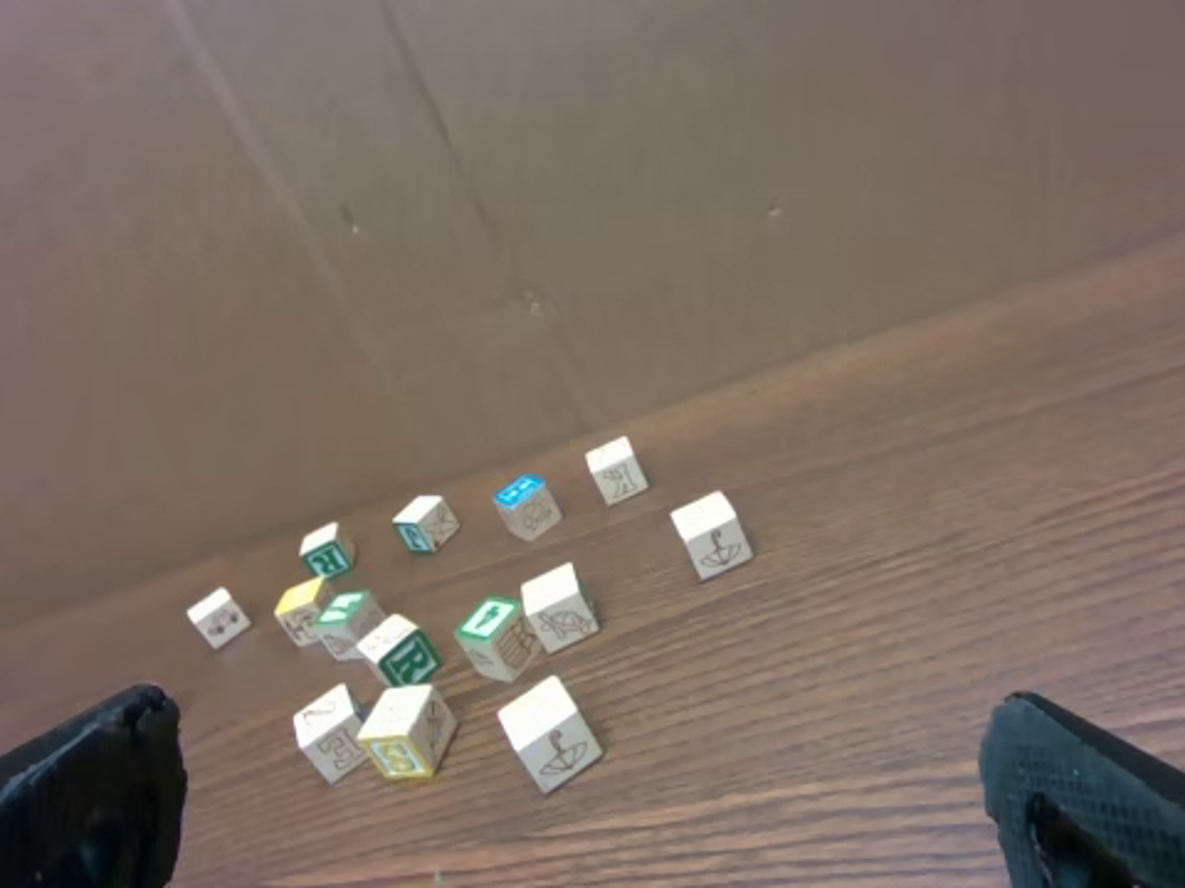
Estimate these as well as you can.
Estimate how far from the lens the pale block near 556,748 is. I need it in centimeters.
33.3

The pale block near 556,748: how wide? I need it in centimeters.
2.9

